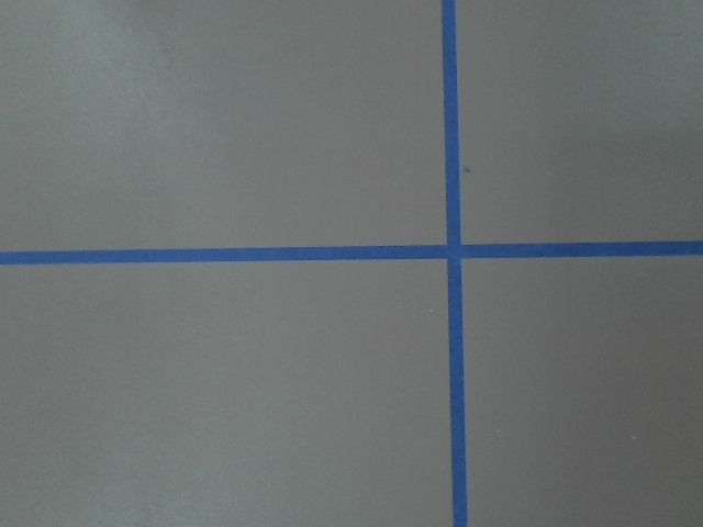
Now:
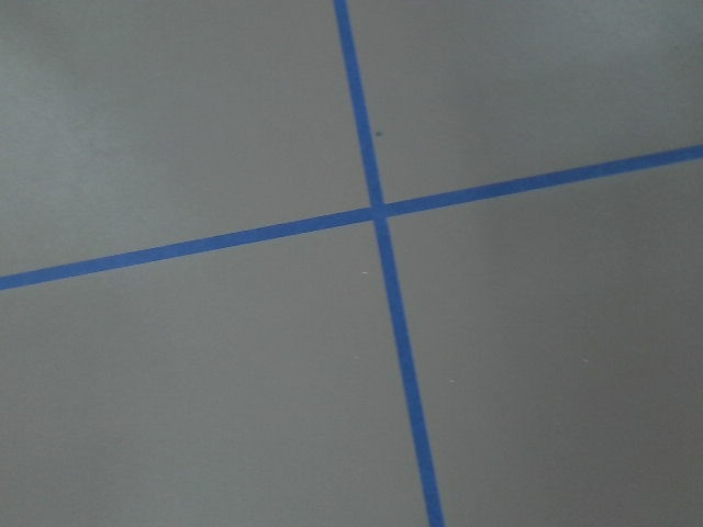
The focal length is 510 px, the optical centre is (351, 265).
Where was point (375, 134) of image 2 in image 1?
[463, 174]
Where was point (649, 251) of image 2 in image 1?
out of view
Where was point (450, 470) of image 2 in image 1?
out of view
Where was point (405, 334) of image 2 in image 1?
[461, 373]
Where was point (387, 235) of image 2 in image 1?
[459, 276]
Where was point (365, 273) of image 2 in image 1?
[432, 310]
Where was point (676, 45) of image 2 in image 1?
out of view
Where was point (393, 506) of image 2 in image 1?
out of view
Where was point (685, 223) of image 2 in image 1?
out of view
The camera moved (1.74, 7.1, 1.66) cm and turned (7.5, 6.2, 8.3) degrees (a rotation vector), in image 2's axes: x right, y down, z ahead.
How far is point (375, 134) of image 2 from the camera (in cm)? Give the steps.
Match in image 1: (463, 174)
Lens distortion: small
Without the rotation = (463, 174) rotated by (-7.5, -6.2, -8.3) degrees = (396, 232)
Shift in y = 232 - 134 = 98 px
Pixels from centre = 232 - 265 = -33 px
Depth = (focal length · move down - pixels from centre · move ahead) / shift = (510 · 7.1 - (-33) · 1.66) / 98 = (3621 - (-54.78)) / 98 = 3675.78 / 98 = 37.5 cm
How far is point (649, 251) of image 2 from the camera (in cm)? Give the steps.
Match in image 1: out of view, so can't triangulate
Estimated depth ≈ 36.5 cm
